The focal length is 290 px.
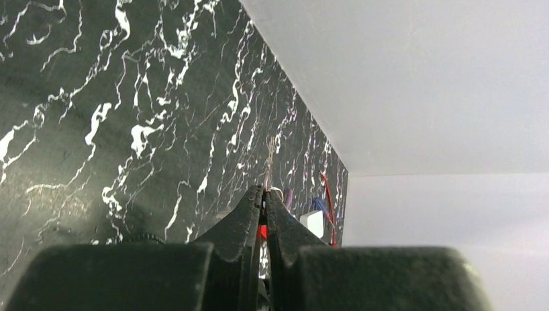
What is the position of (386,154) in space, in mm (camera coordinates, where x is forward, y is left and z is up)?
(976, -372, 2)

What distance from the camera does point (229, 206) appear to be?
1.613ft

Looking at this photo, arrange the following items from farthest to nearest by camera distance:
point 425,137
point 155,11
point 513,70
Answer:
point 425,137, point 513,70, point 155,11

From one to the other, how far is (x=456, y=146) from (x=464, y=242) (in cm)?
29.7

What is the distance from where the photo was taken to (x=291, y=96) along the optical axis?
28.65 inches

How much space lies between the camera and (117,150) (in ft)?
1.059

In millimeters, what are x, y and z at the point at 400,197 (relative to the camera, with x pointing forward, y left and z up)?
(1035, -445, -150)

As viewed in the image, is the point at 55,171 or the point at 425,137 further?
the point at 425,137

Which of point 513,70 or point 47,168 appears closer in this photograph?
point 47,168

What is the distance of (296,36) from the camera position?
0.611 m

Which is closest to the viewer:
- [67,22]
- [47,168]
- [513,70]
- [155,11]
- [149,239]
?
[47,168]

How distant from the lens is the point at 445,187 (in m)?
0.985

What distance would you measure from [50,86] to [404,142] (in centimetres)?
86.9

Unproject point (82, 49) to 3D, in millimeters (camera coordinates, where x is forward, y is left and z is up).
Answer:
(295, 200, 110)

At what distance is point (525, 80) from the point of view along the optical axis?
604 mm

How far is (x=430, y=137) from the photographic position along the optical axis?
2.754 feet

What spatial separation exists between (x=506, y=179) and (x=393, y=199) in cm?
33.8

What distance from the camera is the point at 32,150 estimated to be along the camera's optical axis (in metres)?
0.253

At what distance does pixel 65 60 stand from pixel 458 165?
104.6 centimetres

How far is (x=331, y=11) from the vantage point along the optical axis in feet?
1.789

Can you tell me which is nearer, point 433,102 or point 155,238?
point 155,238

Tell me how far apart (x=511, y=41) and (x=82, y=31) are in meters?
0.679

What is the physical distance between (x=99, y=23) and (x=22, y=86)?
110 mm
